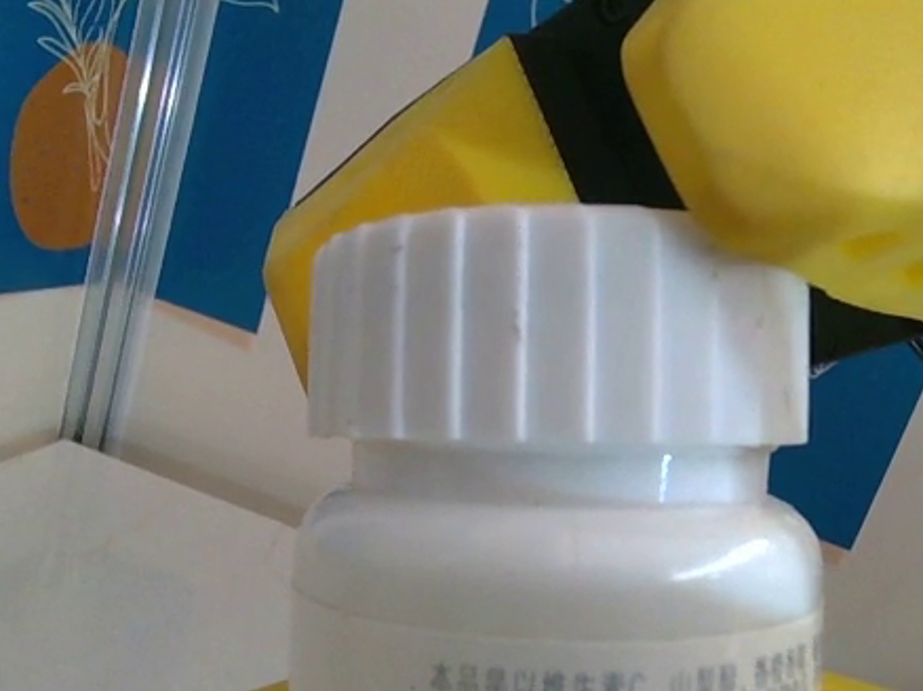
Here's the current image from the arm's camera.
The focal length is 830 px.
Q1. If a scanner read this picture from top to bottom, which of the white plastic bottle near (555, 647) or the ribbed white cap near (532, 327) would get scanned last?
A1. the white plastic bottle

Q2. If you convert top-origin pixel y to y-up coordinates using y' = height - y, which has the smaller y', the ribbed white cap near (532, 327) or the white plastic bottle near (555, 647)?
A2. the white plastic bottle

